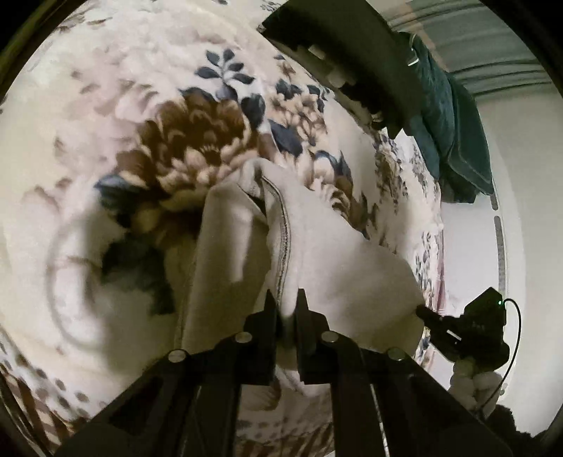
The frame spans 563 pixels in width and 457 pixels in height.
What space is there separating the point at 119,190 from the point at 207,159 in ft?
0.243

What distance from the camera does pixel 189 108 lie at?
0.480 feet

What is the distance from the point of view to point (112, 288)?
0.105m

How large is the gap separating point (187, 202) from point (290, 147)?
127mm

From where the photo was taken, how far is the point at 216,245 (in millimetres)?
140

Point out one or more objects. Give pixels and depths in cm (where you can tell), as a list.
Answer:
- floral blanket (141, 123): 12.0 cm
- dark green cloth (454, 116)
- small cream-white garment (317, 253)

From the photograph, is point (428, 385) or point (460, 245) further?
point (460, 245)

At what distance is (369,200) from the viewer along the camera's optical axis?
0.319 meters

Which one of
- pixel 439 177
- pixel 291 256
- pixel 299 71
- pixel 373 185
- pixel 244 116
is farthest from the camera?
pixel 439 177

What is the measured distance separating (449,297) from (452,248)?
9.04 inches

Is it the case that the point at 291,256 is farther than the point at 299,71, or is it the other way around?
the point at 299,71

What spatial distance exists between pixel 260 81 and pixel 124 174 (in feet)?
0.583

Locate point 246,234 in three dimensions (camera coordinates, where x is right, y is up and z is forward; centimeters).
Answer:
(-2.4, 0.2, 14.2)

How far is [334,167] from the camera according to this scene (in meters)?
0.263

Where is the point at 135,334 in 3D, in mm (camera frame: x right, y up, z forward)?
(-100, -66, 111)

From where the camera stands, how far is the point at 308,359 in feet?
0.227

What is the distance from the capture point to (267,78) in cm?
20.3

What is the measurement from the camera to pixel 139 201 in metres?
0.122
